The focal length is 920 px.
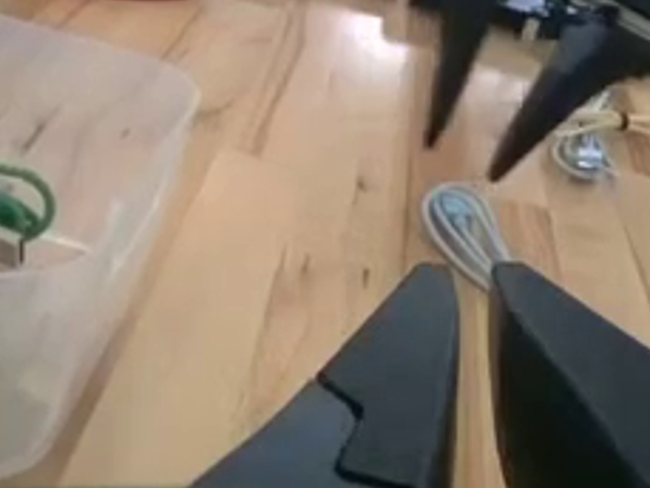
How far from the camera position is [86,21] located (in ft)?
1.808

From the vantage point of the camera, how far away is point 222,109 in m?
0.499

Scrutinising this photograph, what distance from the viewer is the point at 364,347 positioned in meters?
0.083

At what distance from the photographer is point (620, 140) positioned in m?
0.596

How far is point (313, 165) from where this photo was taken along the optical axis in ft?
1.548

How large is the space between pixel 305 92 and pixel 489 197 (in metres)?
0.130

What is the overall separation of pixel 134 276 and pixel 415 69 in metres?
0.316

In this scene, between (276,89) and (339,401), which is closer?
(339,401)

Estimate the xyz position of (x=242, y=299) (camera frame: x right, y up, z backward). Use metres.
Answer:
(-0.032, -0.021, -0.368)

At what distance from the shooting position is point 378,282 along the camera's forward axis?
0.399 metres

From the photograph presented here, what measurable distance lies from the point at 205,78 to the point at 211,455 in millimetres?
276

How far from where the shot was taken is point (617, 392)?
72 mm

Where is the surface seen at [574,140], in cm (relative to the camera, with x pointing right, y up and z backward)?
(15.8, 6.5, -56.7)

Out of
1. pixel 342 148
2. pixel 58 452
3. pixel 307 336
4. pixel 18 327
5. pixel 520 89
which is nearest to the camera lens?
pixel 18 327

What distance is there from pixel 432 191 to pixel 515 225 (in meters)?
0.046

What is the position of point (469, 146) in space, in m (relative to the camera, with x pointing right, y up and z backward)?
(0.086, 0.058, -0.535)

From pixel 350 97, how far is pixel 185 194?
0.163 m

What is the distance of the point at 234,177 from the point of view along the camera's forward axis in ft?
1.452

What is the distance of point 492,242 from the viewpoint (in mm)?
448

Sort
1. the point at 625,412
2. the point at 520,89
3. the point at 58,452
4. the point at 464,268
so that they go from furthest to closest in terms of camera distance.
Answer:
the point at 520,89 > the point at 464,268 > the point at 58,452 > the point at 625,412

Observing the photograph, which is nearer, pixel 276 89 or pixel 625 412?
pixel 625 412

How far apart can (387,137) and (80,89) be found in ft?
0.720

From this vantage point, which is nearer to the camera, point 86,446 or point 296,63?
point 86,446
